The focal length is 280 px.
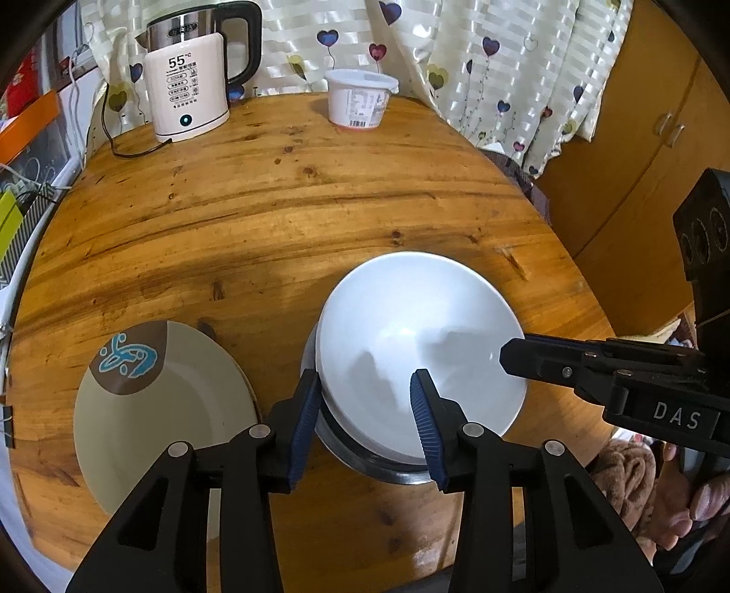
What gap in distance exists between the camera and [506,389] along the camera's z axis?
0.451 feet

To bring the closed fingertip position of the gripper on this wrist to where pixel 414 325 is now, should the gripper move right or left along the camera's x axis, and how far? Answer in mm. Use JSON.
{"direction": "right", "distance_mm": 33}

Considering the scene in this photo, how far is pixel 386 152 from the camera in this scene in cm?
36.0

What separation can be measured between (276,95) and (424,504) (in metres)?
0.702

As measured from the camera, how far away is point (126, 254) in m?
0.212

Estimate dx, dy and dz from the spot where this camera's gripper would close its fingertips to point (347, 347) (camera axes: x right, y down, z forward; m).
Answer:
(-0.008, -0.013, 0.012)

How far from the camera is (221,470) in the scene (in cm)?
6.1

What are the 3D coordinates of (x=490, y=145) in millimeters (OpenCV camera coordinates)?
(449, -563, 799)

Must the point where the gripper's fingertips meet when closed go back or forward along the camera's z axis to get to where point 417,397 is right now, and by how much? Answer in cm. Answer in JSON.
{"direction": "back", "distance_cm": 2.5}

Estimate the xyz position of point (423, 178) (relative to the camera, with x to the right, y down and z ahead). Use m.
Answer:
(0.080, -0.167, 0.337)

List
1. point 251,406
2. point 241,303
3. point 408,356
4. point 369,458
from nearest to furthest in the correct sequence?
point 369,458
point 251,406
point 408,356
point 241,303

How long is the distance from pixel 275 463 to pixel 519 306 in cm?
26.3

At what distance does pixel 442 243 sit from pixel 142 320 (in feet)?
0.968

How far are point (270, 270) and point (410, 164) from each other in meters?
0.252

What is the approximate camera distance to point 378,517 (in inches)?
5.71

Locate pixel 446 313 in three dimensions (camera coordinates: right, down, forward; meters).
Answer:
(0.053, 0.005, 0.170)

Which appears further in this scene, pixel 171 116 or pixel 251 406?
pixel 171 116

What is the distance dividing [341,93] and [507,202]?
295 millimetres

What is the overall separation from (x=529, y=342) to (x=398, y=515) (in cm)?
13.8

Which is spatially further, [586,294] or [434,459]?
[586,294]

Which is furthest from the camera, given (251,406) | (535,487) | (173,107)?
(173,107)

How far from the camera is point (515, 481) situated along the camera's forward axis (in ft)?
0.204

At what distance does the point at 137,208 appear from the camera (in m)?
0.245

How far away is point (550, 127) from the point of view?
0.624 meters

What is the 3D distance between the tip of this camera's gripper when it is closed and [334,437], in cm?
3.5

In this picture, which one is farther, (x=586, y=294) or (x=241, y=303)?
(x=586, y=294)

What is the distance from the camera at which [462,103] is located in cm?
56.8
